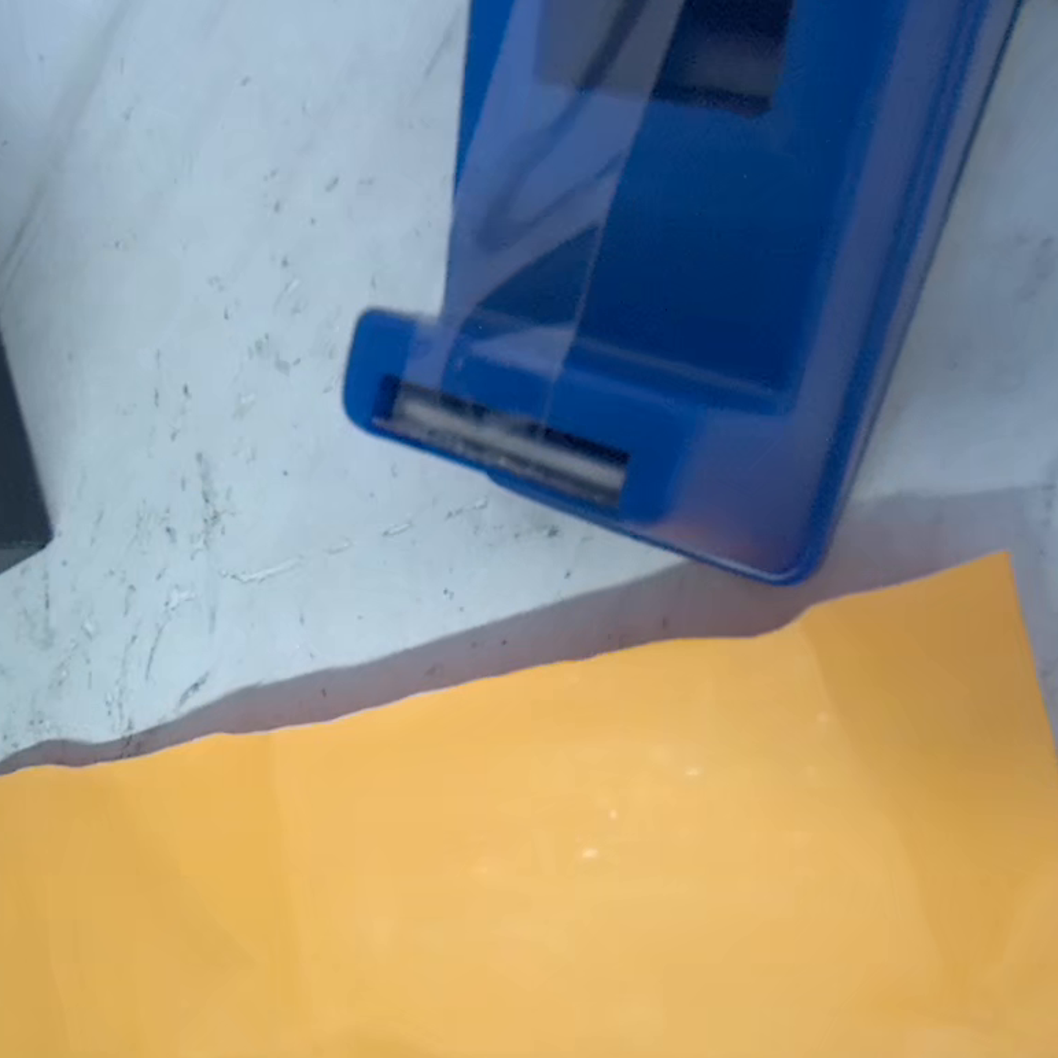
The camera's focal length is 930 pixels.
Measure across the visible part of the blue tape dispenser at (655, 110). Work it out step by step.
True span ~ 6.4 cm
Edges: (468, 46), (945, 210)
Span in the image = sqrt((945 - 468)**2 + (210 - 46)**2) = 504 px
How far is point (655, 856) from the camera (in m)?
0.166
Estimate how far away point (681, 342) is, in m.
0.114
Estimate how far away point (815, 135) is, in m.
0.099
